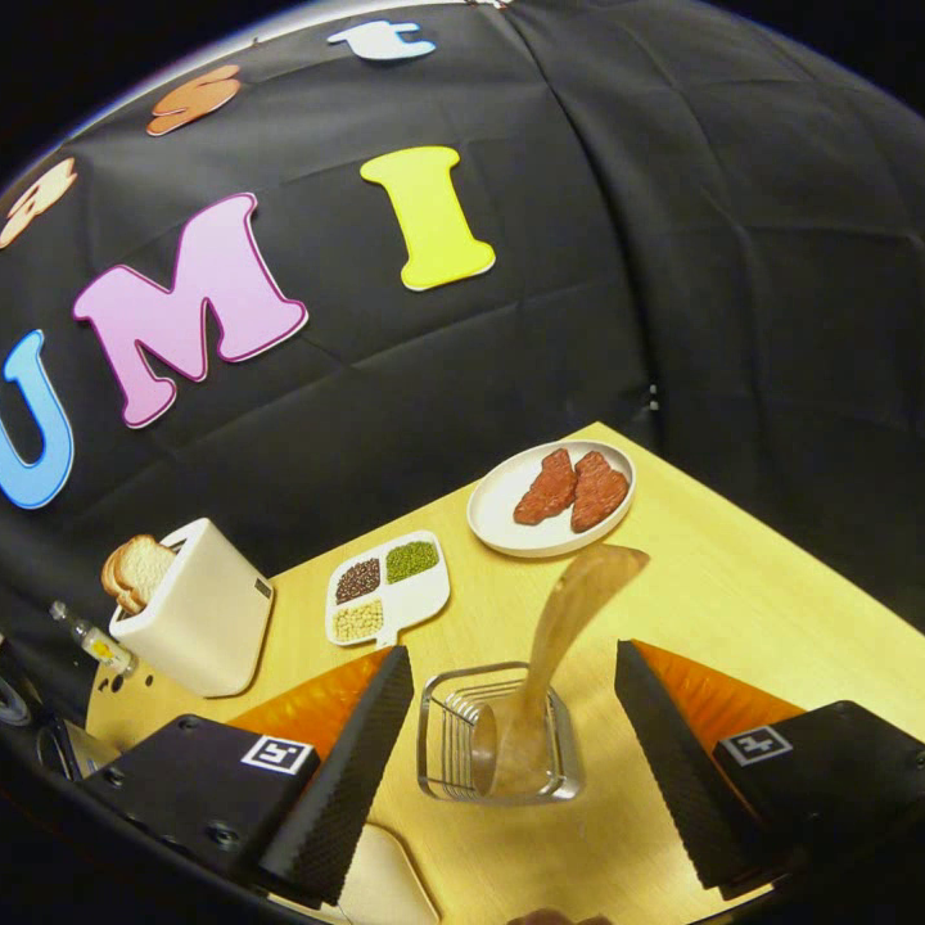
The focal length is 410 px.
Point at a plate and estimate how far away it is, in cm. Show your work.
Location: (505, 520)
Endpoints: (472, 530), (634, 469)
Size in pixels = sqrt((634 - 472)^2 + (530 - 469)^2) = 173 px
Real size: about 19.5 cm
Distance = focal length * real size / size in pixels = 410 * 19.5 / 173 = 46.2 cm
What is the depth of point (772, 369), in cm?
58.3
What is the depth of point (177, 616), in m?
0.290
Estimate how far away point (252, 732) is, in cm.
6.5
